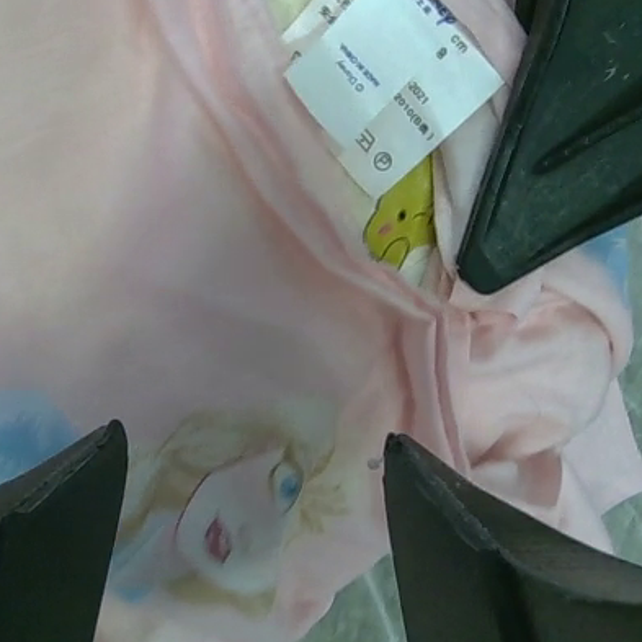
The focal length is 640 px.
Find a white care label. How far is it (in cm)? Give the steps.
Position in the image: (389, 71)
Endpoints: (318, 120), (444, 7)
Span in the image = sqrt((444 - 318)^2 + (120 - 7)^2) = 169 px
Physical span ≈ 4.0 cm
Distance from the camera = focal length * physical span / span in the image = 640 * 4.0 / 169 = 15.1 cm
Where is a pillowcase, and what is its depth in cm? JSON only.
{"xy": [7, 218], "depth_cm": 16.8}
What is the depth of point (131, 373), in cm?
17.7
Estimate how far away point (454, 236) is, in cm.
18.0
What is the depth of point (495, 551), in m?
0.080
